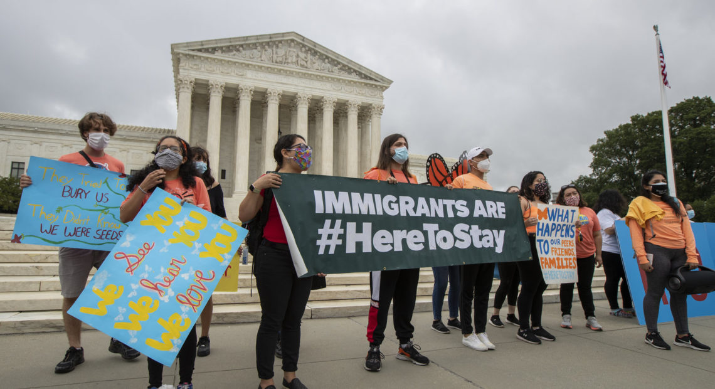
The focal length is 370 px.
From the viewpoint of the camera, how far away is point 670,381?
3393 mm

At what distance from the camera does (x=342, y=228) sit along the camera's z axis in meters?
3.48

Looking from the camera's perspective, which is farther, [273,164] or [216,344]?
[273,164]

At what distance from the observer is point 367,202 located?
3680mm

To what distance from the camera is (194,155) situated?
4309 millimetres

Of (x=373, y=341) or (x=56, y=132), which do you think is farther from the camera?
(x=56, y=132)

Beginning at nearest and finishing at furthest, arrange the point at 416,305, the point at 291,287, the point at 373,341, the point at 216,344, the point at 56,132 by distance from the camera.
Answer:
the point at 291,287
the point at 373,341
the point at 216,344
the point at 416,305
the point at 56,132

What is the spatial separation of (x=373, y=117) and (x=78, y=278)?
1298 inches

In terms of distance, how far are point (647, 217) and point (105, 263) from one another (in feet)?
19.2

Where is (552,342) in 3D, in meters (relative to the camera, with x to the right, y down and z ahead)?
(2.47, 1.87, 4.73)

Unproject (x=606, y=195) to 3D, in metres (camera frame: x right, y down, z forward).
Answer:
(4.69, 0.02, 7.04)

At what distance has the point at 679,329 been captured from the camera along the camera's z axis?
4.64 meters

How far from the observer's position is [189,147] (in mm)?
3309

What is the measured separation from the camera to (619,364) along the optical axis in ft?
12.7

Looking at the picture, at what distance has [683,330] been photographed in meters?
4.60

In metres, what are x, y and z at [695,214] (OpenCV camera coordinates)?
(26.45, 1.54, 29.16)

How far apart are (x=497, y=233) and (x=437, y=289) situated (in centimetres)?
137

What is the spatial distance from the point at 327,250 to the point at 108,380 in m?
2.19

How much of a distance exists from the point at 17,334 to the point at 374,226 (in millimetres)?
4681

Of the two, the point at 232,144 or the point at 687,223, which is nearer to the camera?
the point at 687,223

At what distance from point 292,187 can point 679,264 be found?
16.0 ft

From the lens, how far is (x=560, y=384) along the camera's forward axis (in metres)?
3.27

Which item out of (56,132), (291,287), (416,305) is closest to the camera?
(291,287)
